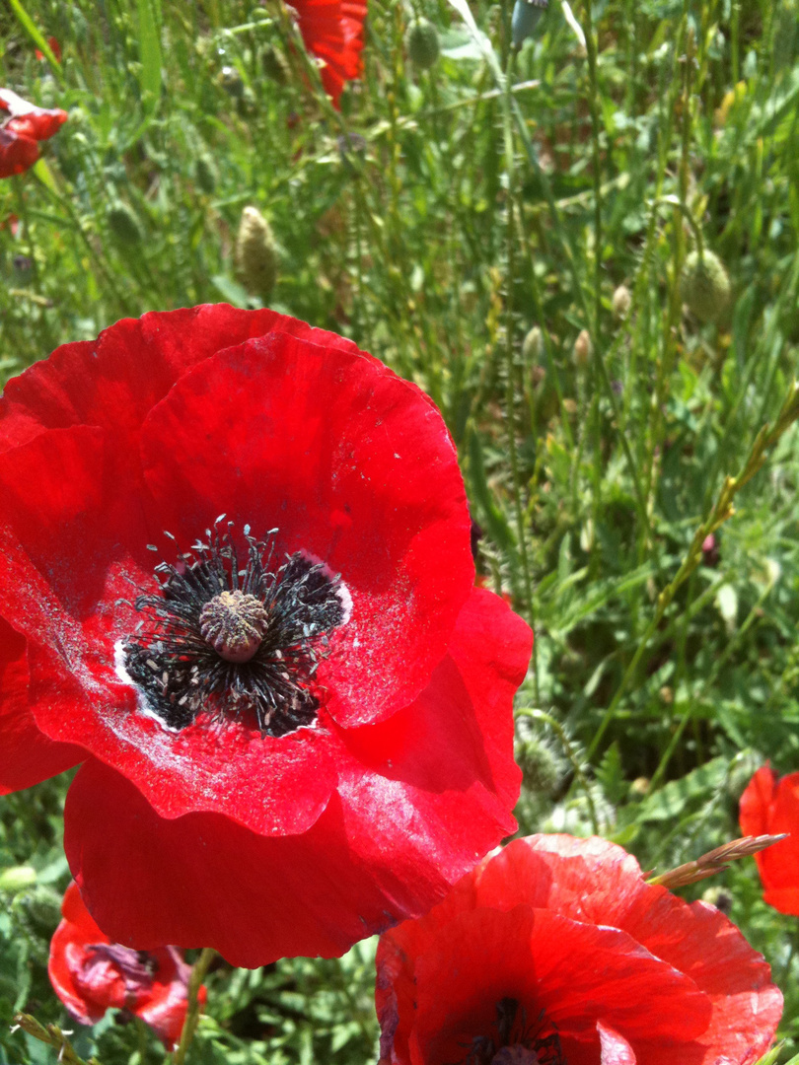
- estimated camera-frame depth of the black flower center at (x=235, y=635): 19.5 cm
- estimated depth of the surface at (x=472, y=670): 17.9 cm
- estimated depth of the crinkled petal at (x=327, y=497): 19.8 cm
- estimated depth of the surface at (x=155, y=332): 18.9 cm
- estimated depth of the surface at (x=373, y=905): 16.4 cm
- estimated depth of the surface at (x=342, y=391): 18.8 cm
